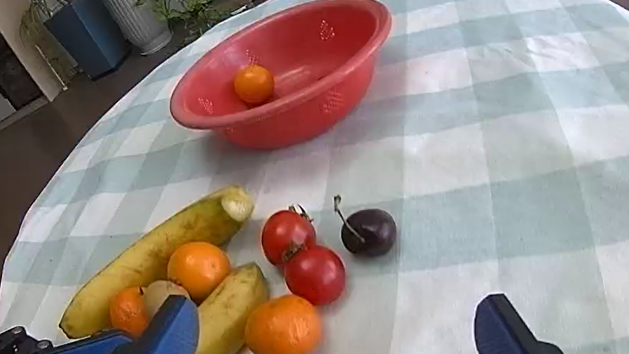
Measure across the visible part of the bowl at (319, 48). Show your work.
True size ≈ 15.9 cm
Edges: (180, 123), (387, 36)
Size in pixels = sqrt((387 - 180)^2 + (123 - 36)^2) = 225 px
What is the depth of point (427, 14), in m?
0.409
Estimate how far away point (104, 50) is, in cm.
222.8
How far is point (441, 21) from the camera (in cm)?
38.8
